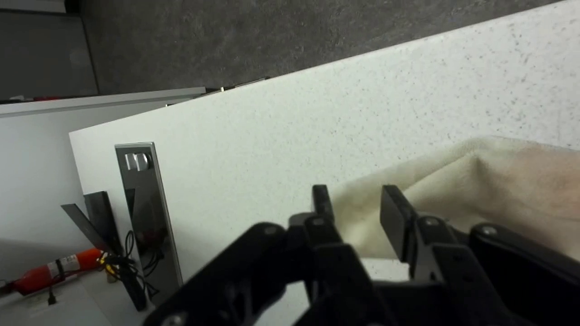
**How long would a straight line from the point at <128, 232> to the towel @ <494, 190> be?**
around 1.11 m

**The point at <128, 232> is how far from the camera?**
around 1.08 m

**whats closer to the camera the towel @ <494, 190> or the point at <84, 182>**
the towel @ <494, 190>

